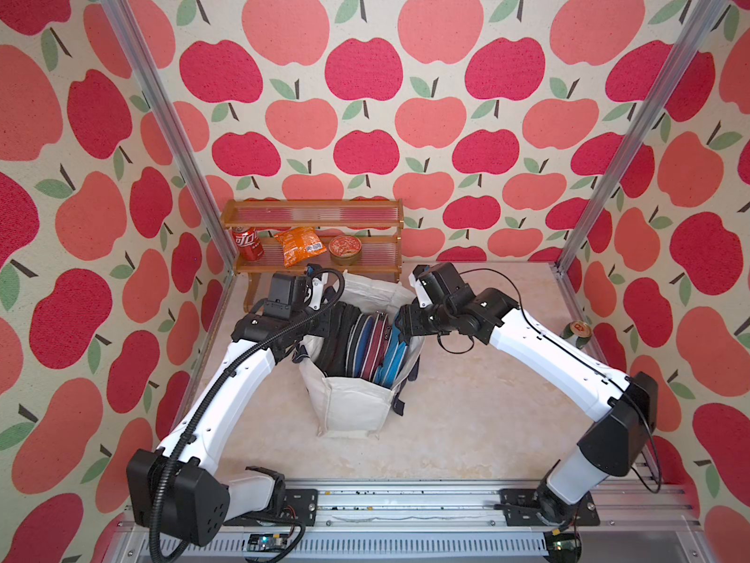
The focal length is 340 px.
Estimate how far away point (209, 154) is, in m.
0.966
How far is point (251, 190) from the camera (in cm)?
104.9
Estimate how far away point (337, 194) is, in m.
1.061
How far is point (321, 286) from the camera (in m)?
0.721
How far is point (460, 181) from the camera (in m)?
1.044
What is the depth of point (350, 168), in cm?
100.6
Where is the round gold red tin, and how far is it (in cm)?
(343, 249), 100.5 cm
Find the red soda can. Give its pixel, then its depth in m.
(247, 242), 0.963 m
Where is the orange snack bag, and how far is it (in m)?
(299, 244), 1.012 m
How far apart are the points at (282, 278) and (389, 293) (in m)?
0.335
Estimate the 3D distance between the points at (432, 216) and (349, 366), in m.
0.592
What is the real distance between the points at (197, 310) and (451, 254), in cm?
85.8
